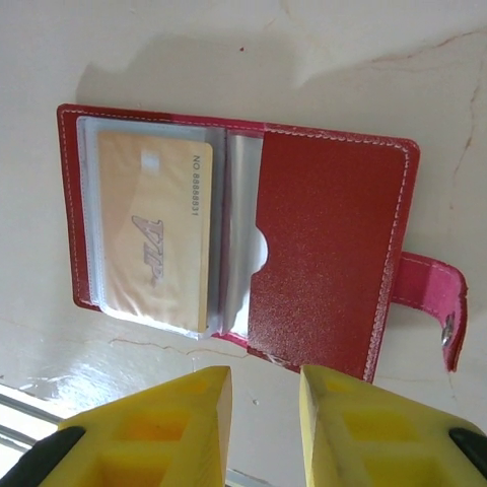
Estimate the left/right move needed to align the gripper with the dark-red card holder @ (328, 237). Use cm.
2.4 right
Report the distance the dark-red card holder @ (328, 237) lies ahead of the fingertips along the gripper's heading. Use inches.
2.8
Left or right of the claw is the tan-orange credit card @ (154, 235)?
left
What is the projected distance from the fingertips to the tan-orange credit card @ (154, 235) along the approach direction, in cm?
9.0
